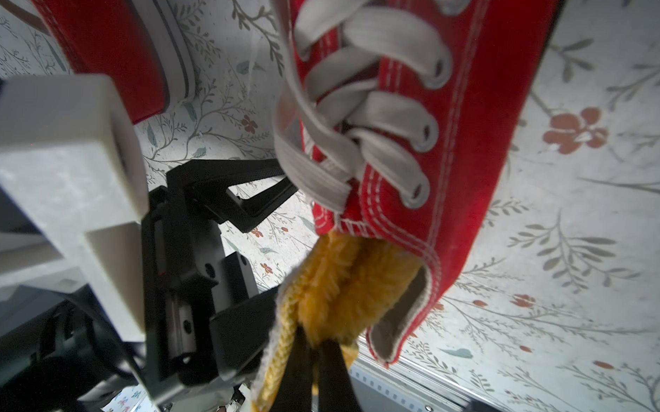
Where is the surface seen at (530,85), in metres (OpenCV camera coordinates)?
(0.079, -0.044, 0.096)

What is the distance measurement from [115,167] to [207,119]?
6.02 inches

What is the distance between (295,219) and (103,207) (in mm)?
156

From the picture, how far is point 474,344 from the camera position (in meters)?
0.20

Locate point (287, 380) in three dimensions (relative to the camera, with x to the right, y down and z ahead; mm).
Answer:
(-12, 45, 66)

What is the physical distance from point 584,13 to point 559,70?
1.6cm

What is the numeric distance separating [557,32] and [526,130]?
3.3cm

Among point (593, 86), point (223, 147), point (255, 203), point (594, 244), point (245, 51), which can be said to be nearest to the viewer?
point (593, 86)

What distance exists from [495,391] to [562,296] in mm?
140

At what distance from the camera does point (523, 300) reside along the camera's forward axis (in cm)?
15.8

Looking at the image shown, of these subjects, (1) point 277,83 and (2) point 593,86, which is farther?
(1) point 277,83

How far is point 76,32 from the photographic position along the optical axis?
0.379 feet

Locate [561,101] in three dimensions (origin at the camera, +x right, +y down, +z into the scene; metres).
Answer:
(0.091, -0.038, 0.097)

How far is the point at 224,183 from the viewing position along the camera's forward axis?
0.15m

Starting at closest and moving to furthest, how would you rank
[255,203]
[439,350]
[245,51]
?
[245,51] < [255,203] < [439,350]

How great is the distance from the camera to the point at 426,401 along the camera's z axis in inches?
11.81

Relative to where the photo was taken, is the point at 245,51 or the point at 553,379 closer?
the point at 245,51

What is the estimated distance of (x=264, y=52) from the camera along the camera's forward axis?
139mm

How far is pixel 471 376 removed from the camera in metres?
0.23

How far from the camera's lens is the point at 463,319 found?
0.633 feet

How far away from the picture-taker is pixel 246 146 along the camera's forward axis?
193 mm

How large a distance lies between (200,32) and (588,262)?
0.26 m

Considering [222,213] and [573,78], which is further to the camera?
[222,213]
